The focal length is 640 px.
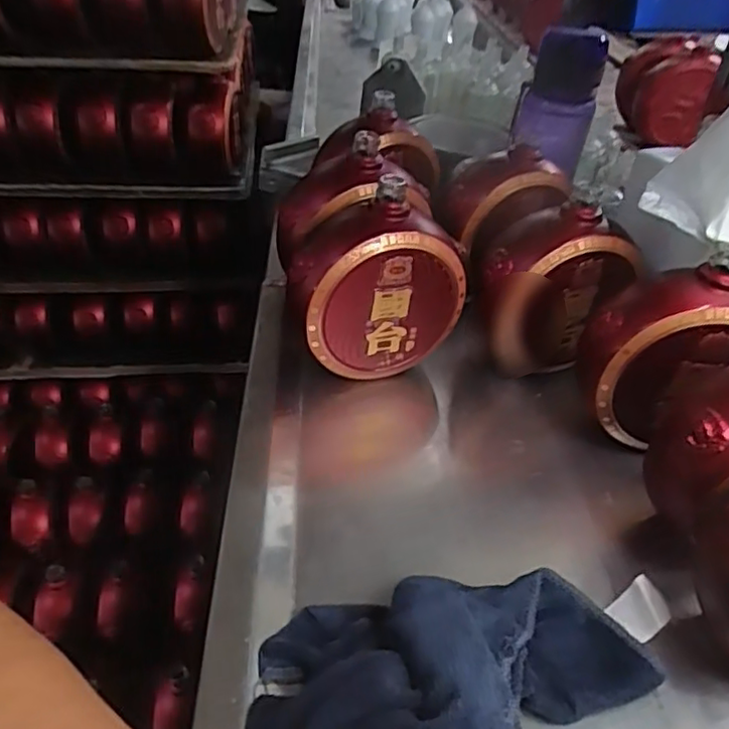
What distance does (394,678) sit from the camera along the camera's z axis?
0.28 metres

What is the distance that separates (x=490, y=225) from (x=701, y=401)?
271mm

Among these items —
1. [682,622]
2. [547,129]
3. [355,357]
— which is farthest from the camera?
[547,129]

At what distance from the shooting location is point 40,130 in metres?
0.92

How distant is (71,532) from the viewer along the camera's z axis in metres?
0.97

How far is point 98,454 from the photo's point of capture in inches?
43.38

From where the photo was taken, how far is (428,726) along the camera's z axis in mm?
255

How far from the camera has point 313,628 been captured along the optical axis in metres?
0.34

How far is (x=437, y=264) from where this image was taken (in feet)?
1.56

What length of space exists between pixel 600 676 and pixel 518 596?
5.5 cm

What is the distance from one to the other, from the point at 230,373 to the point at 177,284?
0.20m

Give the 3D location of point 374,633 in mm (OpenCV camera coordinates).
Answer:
(5, 134, 318)

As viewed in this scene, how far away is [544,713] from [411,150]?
0.50 m

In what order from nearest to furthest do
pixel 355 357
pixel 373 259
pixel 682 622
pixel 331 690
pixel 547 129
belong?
pixel 331 690 < pixel 682 622 < pixel 373 259 < pixel 355 357 < pixel 547 129

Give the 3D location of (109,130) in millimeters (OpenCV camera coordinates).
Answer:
(-373, -342, 937)

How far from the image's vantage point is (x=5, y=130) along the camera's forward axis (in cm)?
88.7

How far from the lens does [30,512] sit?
0.96 m

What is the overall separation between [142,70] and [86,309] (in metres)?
0.42

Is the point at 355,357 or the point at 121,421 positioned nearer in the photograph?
the point at 355,357

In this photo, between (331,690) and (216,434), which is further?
(216,434)

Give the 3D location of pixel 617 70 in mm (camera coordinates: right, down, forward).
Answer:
(405, -469, 1025)

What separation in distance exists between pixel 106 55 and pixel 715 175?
0.77m

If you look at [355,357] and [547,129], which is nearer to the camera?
[355,357]
